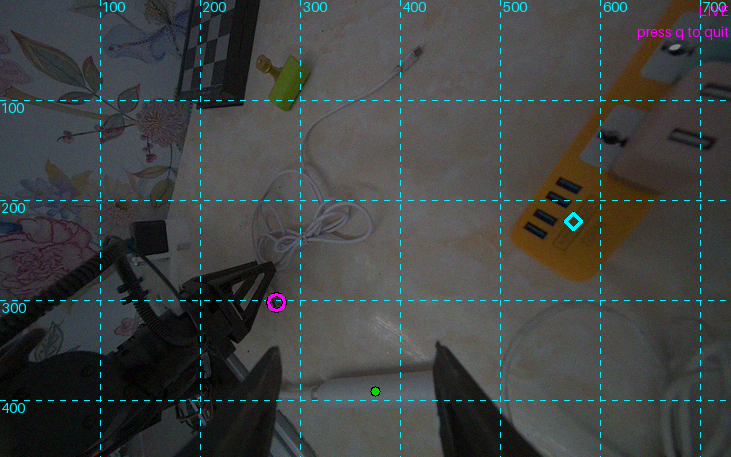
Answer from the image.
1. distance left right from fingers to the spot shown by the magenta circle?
Left: 106 millimetres
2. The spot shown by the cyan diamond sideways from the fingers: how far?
Right: 127 millimetres
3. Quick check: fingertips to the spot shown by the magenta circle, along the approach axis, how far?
Approx. 186 millimetres
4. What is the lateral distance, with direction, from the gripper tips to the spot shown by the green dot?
Right: 16 millimetres
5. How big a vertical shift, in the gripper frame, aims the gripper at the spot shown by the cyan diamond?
Up: 19 millimetres
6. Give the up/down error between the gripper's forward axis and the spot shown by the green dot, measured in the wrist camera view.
Down: 144 millimetres
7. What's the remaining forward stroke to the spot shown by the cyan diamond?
Approx. 74 millimetres
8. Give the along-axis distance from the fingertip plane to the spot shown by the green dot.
Approx. 79 millimetres
